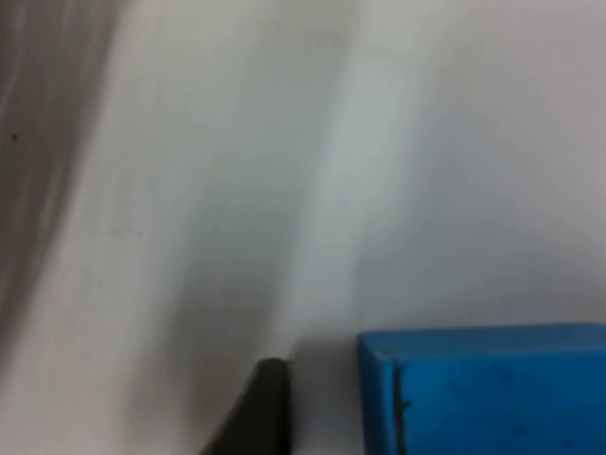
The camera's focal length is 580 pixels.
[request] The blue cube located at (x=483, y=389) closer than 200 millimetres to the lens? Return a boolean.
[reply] true
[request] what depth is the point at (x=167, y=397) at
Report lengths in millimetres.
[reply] 125 millimetres
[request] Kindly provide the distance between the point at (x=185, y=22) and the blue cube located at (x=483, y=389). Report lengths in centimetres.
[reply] 10.2 centimetres
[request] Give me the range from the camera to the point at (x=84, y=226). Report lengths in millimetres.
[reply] 129 millimetres
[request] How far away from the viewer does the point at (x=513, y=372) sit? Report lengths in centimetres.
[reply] 7.9 centimetres
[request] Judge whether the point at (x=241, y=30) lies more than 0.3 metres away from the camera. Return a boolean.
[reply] false
